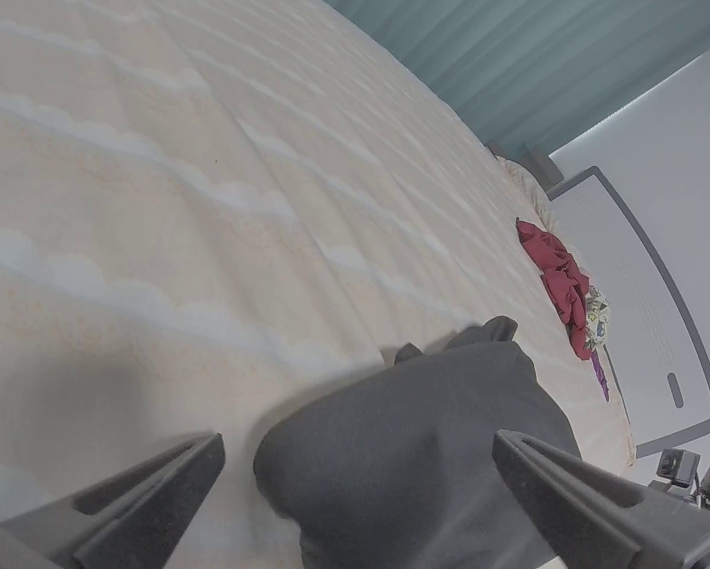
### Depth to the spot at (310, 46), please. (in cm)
38.4 centimeters

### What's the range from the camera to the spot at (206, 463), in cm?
7.6 centimeters

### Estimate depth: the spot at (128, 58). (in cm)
14.1 centimeters

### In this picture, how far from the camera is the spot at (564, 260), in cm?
70.7 centimeters

